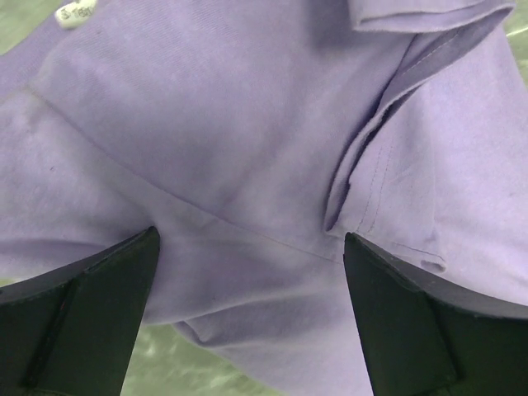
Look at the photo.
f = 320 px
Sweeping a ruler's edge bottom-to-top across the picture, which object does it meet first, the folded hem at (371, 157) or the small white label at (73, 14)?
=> the folded hem
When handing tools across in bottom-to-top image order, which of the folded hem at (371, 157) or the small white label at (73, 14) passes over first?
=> the folded hem
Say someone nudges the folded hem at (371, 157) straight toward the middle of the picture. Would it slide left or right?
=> left
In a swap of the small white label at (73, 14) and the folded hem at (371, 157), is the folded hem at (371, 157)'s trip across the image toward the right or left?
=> left
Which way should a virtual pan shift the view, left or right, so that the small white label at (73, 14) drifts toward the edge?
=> right
